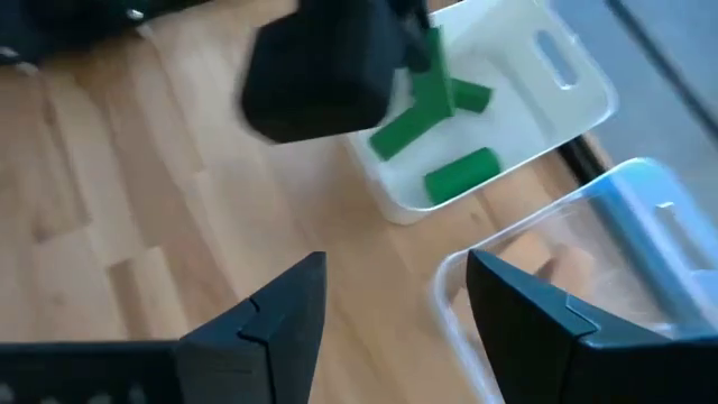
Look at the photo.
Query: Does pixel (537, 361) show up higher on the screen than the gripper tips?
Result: No.
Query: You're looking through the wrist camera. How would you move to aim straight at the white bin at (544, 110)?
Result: Correction is 15.9 cm right and 1.7 cm up.
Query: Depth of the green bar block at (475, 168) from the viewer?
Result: The green bar block at (475, 168) sits about 30.8 cm away.
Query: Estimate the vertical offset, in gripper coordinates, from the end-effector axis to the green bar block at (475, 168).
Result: The gripper's vertical error to the green bar block at (475, 168), expressed in its own frame, is 2.6 cm down.
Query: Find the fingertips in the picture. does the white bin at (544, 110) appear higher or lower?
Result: The white bin at (544, 110) is higher in the picture.
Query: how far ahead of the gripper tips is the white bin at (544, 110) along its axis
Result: 25.6 cm or so.
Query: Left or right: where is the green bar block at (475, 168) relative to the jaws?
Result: Should be right.
